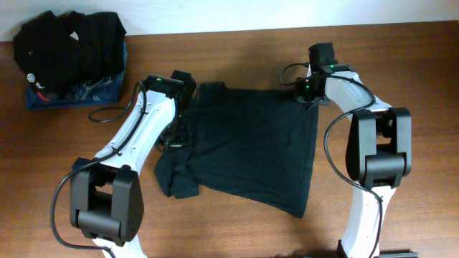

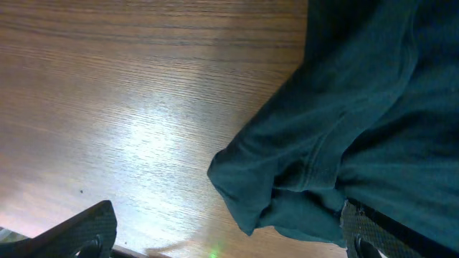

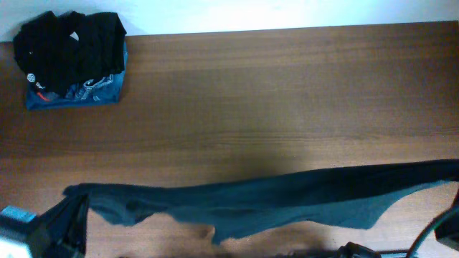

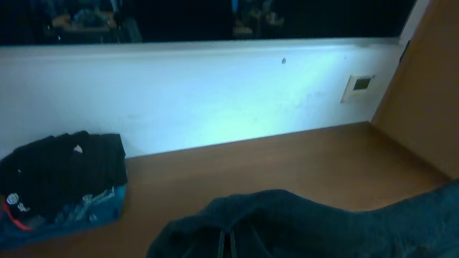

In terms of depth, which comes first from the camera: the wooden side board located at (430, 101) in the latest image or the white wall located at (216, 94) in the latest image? white wall
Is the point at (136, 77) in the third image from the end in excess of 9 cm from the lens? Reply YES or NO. YES
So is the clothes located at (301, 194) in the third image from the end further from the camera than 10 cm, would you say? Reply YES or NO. YES
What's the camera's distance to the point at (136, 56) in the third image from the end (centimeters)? 18.2
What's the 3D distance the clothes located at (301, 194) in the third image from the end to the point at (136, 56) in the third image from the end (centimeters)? 17.4
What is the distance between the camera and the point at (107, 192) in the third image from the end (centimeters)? 28.9
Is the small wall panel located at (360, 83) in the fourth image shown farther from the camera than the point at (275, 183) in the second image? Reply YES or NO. YES
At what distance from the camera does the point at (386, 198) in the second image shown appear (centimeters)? 17.3
